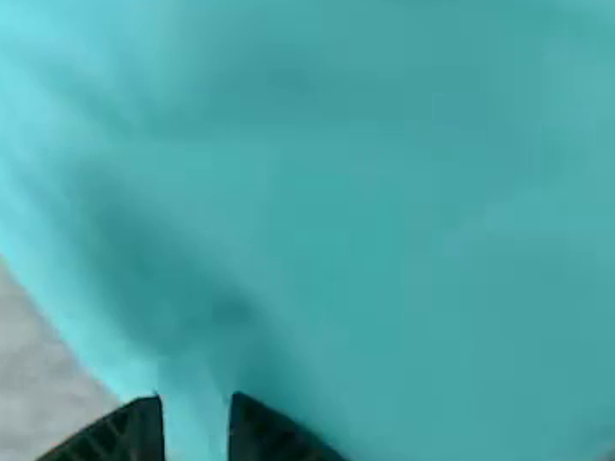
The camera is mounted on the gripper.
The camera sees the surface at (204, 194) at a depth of 5.7 inches.
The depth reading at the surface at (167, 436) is 5.8 inches.
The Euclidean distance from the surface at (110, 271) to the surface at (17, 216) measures 0.8 inches.
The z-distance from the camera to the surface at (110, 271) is 5.8 inches.
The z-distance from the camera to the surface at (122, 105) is 5.7 inches.
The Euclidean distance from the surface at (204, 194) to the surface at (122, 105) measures 0.9 inches.
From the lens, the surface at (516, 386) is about 5.6 inches away.
